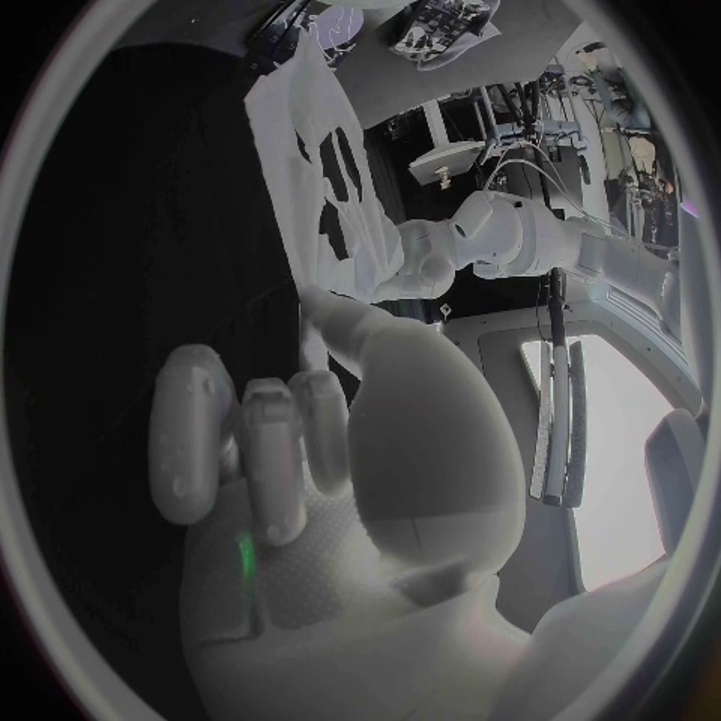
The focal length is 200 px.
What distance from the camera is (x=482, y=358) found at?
74.52 inches

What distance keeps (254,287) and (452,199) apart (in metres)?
2.270

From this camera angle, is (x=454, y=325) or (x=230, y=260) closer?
(x=230, y=260)

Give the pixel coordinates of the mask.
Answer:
(277,135)

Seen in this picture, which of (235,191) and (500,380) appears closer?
(235,191)

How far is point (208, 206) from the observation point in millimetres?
358

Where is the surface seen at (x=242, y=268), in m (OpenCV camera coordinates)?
(-0.293, -0.193, 0.462)

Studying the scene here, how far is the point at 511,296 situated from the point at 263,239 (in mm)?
2639

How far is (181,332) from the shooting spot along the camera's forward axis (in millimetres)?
331

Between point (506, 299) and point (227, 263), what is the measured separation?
274.4 cm

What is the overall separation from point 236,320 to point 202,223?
0.213 m

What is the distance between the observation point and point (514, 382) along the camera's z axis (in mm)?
1516

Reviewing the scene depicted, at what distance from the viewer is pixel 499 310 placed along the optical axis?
7.067 feet

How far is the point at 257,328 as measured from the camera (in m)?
0.510

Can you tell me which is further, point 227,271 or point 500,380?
point 500,380

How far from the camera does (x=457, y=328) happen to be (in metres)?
2.424

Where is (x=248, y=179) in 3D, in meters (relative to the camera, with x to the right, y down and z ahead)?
(-0.305, -0.416, 0.448)

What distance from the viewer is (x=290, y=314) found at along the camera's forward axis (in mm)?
621
